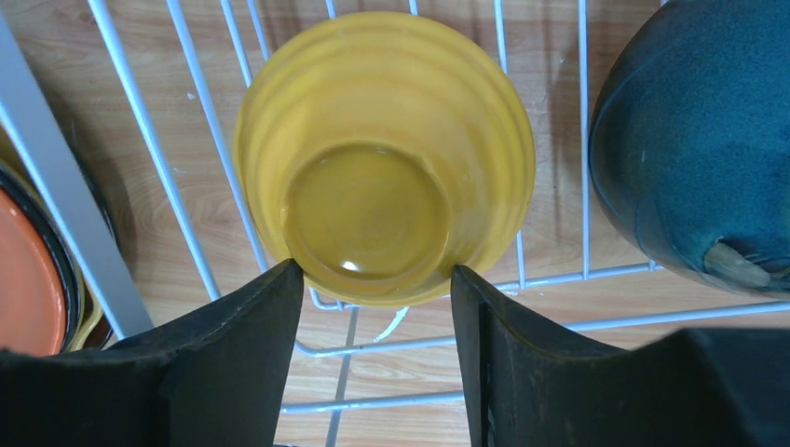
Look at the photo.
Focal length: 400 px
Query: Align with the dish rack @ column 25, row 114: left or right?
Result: Left, no doubt.
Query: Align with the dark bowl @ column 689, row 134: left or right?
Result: Right, no doubt.
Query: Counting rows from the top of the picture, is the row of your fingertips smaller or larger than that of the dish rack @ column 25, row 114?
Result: The row number is larger for the fingertips.
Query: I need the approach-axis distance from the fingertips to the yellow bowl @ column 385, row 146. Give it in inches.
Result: About 0.4 inches along the axis.
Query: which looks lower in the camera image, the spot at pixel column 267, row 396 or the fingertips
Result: In the camera image, the spot at pixel column 267, row 396 appears lower than the fingertips.
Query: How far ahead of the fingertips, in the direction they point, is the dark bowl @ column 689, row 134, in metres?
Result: Approx. 0.015 metres.
